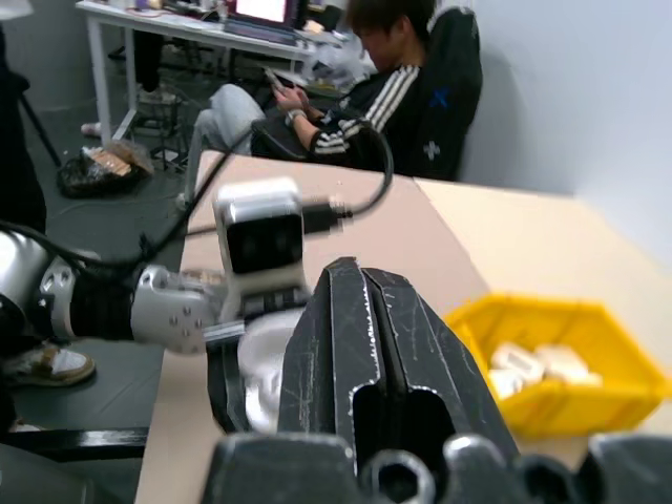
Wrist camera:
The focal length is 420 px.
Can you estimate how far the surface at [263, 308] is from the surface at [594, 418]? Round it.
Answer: 0.32 m
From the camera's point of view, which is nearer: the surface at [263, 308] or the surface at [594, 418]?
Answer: the surface at [263, 308]
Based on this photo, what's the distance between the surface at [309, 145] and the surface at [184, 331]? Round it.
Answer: 0.85 m
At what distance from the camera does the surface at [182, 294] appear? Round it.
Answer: 0.29 m
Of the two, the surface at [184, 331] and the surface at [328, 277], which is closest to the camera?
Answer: the surface at [328, 277]
